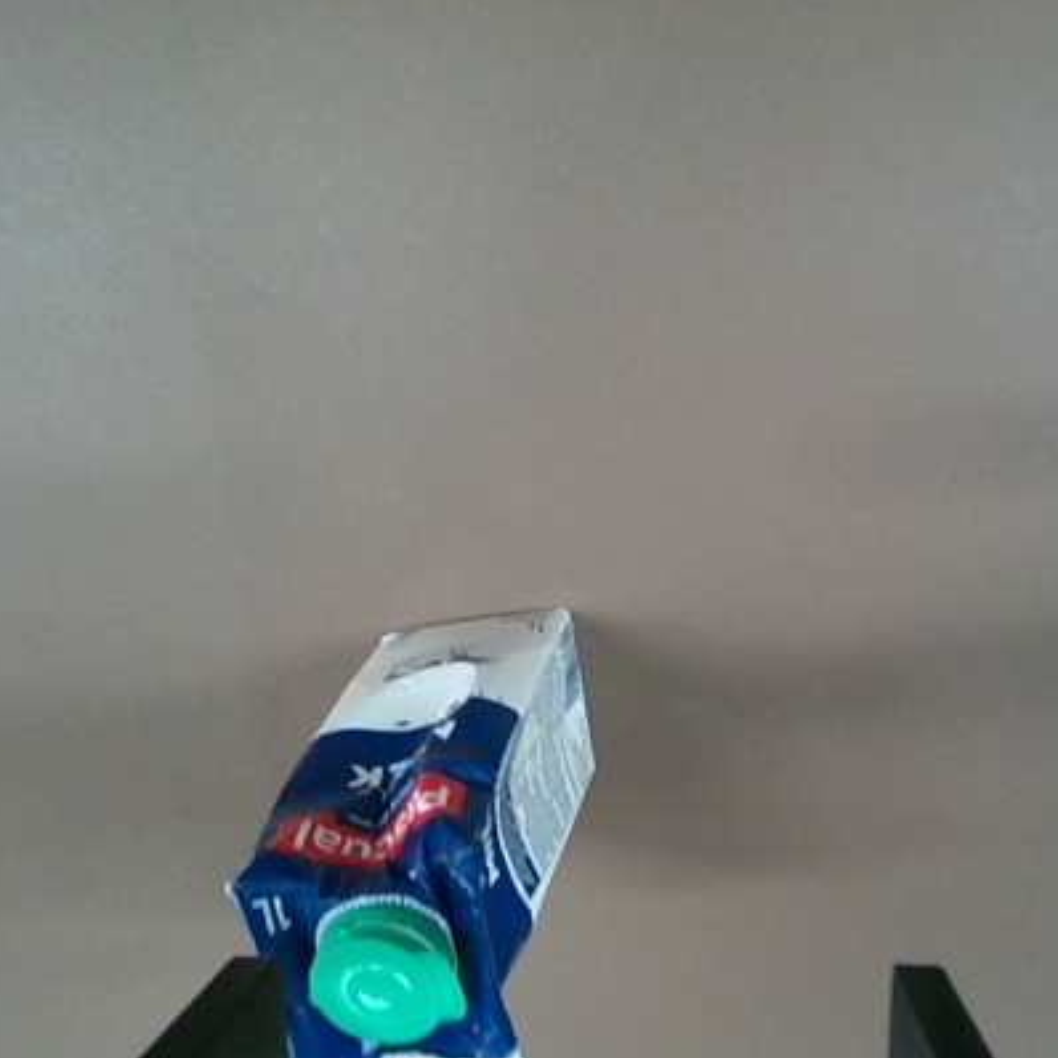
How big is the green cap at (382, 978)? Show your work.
Physical size: about 3.3 cm
Edges: (363, 901), (399, 1046)
Size in the image = sqrt((399 - 363)^2 + (1046 - 901)^2) = 149 px
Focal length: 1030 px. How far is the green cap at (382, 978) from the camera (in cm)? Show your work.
Depth = focal length * physical size / size in the image = 1030 * 3.3 / 149 = 22.8 cm
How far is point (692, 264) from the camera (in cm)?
36.5
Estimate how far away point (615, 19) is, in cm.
34.2
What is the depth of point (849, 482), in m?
0.39
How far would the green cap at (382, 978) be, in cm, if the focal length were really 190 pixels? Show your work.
Depth = focal length * physical size / size in the image = 190 * 3.3 / 149 = 4.2 cm
